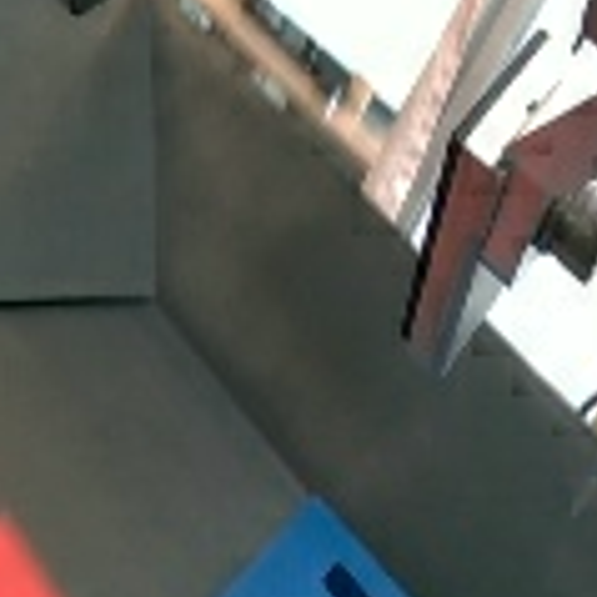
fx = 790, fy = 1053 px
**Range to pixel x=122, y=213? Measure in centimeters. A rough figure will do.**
About 58 centimetres

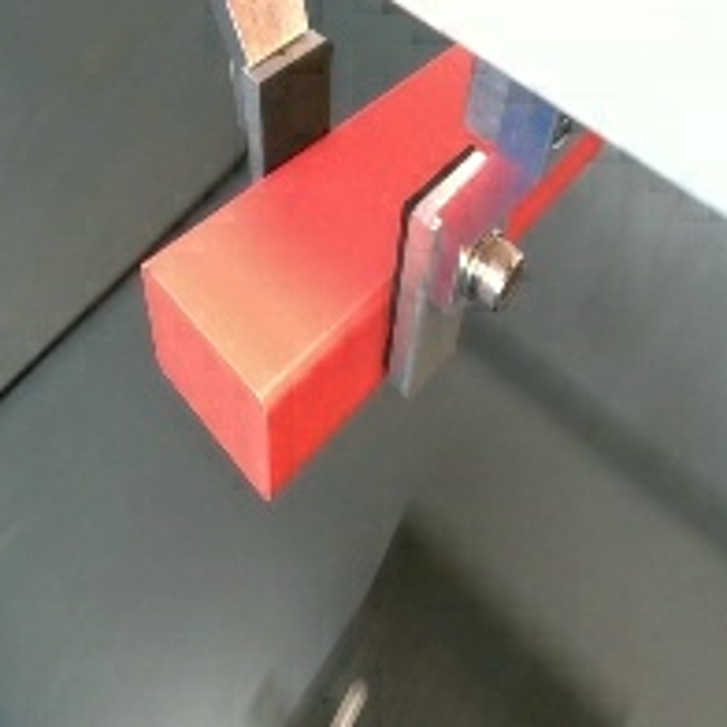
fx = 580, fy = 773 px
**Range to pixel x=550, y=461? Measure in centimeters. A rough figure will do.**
About 36 centimetres

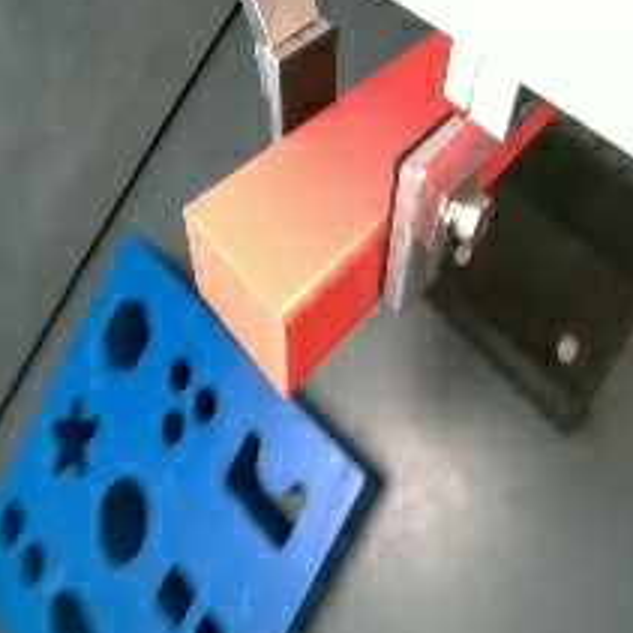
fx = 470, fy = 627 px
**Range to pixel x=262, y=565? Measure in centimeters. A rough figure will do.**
About 28 centimetres

